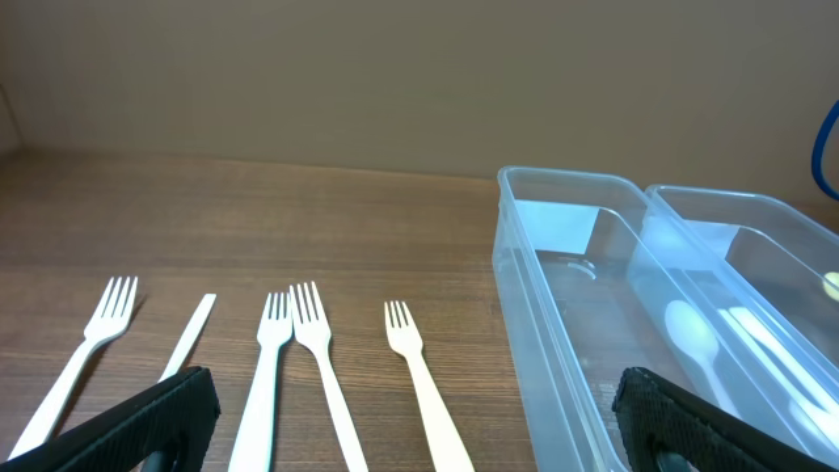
Suppose a hand presses on the camera-view left side of the white plastic fork at pixel <106, 328> and shoves it sideways; will the white plastic fork at pixel <106, 328> go away from the gripper or toward the gripper?
=> toward the gripper
Starting above the white plastic fork at pixel <106, 328>, does the gripper need to move right in the image to reach the white spoon at pixel <691, 334>?
=> yes
Does the container at pixel <595, 256> appear somewhere other than left of the photo's centre?
=> yes
Someone sharing the camera's viewpoint is told to glance toward the container at pixel <595, 256>. With 12 o'clock straight ahead, should they glance nearer 9 o'clock or 3 o'clock?
=> 3 o'clock
